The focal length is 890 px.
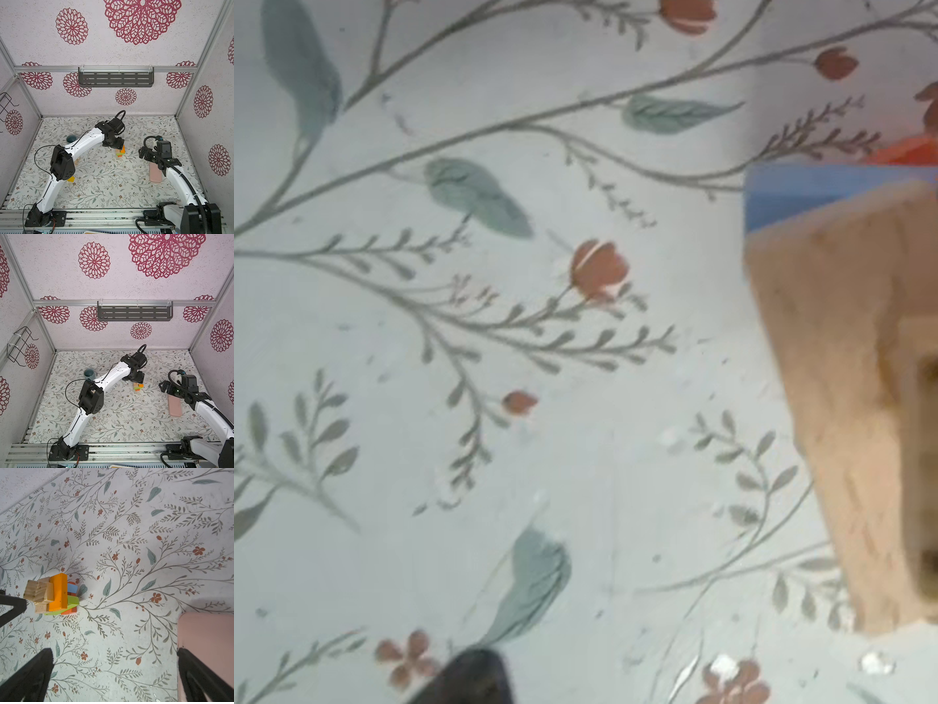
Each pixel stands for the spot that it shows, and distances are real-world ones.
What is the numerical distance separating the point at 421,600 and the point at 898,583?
0.380ft

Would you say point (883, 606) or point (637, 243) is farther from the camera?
point (637, 243)

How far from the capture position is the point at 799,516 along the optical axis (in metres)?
0.198

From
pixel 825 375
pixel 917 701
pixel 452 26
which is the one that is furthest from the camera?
pixel 917 701

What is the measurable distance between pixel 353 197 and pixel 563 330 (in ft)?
0.152

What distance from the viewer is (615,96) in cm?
17.9

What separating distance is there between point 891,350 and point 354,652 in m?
0.144

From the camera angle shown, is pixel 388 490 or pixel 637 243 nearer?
pixel 637 243

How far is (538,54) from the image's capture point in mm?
180

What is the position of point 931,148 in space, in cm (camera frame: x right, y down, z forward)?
(6.8, -3.8, 16.7)

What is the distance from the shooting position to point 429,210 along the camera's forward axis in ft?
0.633

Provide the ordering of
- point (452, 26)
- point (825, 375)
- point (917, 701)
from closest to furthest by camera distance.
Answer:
point (825, 375)
point (452, 26)
point (917, 701)

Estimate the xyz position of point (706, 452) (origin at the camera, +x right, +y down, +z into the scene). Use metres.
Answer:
(0.026, 0.020, 0.197)

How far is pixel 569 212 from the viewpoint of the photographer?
18.8cm

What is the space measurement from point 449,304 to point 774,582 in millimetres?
88

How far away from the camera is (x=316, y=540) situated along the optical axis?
217 millimetres

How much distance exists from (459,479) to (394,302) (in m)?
0.037

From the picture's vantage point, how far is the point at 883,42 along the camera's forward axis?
0.165 metres

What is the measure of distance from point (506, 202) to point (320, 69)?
0.041 m

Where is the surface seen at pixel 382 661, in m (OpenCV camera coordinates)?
(-0.037, 0.058, 0.223)

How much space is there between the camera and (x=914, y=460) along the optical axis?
0.096 metres

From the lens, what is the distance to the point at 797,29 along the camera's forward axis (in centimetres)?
16.8
